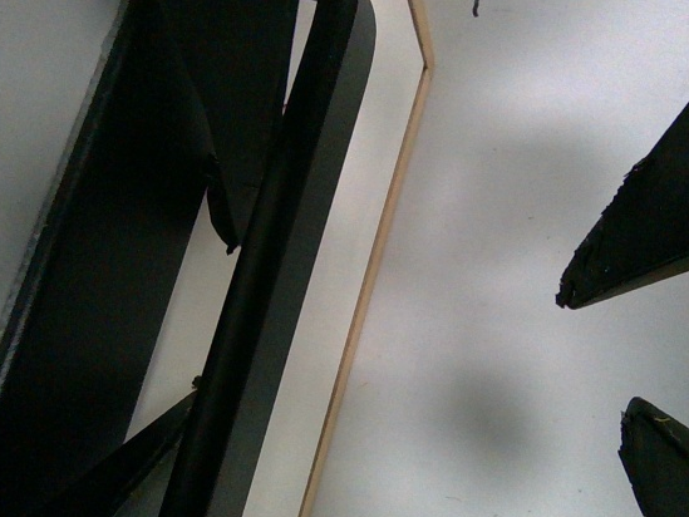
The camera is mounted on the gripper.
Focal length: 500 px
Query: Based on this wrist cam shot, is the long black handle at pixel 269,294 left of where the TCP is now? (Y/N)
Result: Y
